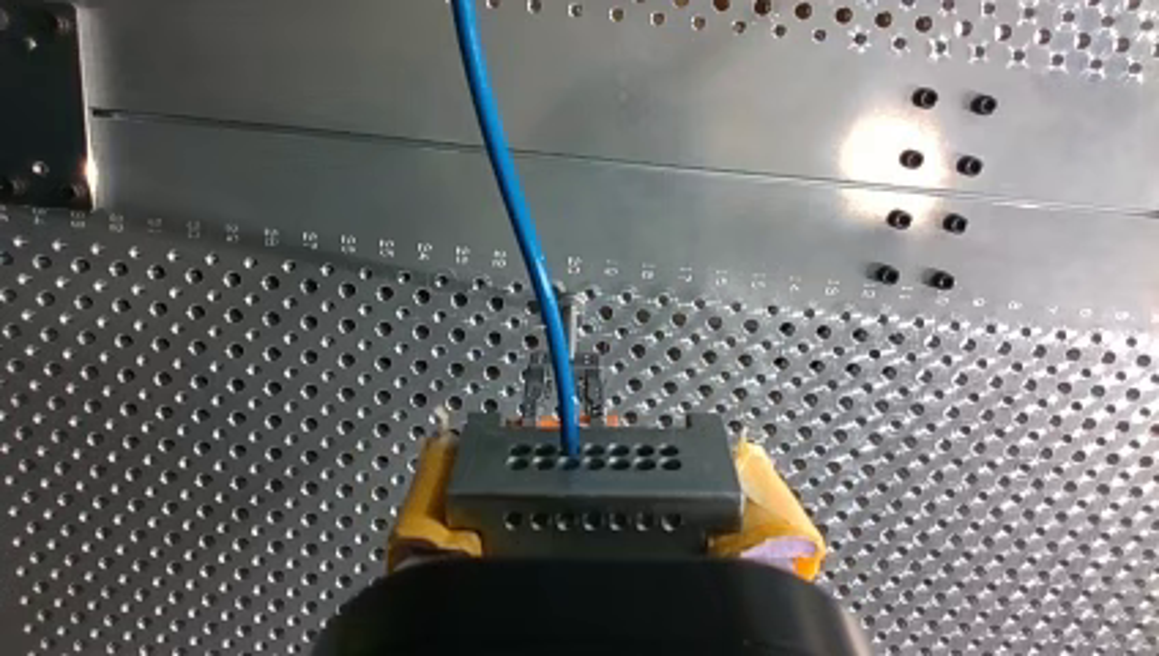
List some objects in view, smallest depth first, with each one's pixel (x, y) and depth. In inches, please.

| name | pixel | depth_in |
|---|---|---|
| black metal plate | [42, 113] | 16.1 |
| black screw | [9, 187] | 16.5 |

